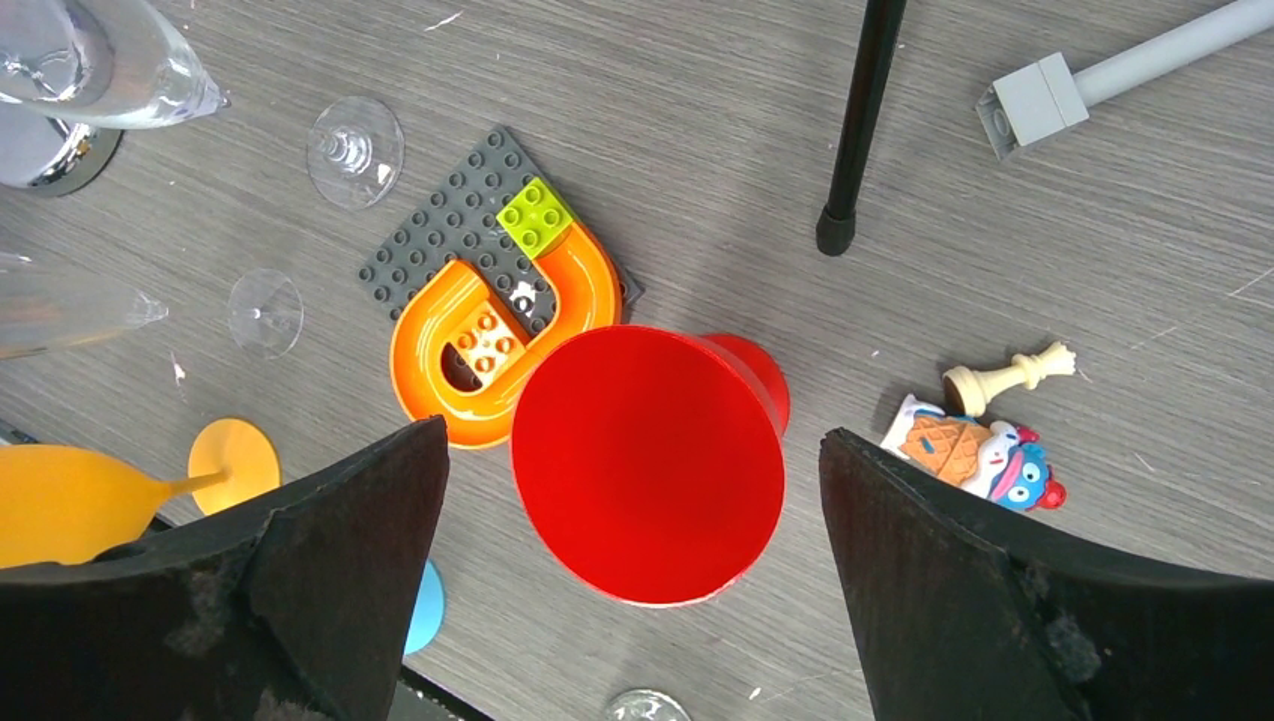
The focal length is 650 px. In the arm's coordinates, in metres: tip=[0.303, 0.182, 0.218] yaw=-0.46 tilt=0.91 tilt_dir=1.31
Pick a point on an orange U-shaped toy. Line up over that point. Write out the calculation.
Orange U-shaped toy: at (457, 314)
Where the gripper would land: (673, 417)
Gap right in the picture: about -0.147 m
Gap up in the picture: about 0.042 m
Picture right, in the arm's axes = (cos(yaw), sin(yaw)) = (cos(-0.46), sin(-0.46)) = (0.896, -0.444)
Picture up, in the arm's axes = (-sin(yaw), cos(yaw)) = (0.444, 0.896)
Move = gap right * picture right + gap up * picture up = -0.147 * (0.896, -0.444) + 0.042 * (0.444, 0.896) = (-0.113, 0.103) m
Target = tip + move = (0.303, 0.182) + (-0.113, 0.103) = (0.190, 0.285) m
Distance to move = sqrt((-0.113)^2 + 0.103^2) = 0.153 m
Already lined up (within 0.02 m)? 0.153 >= 0.02, so no
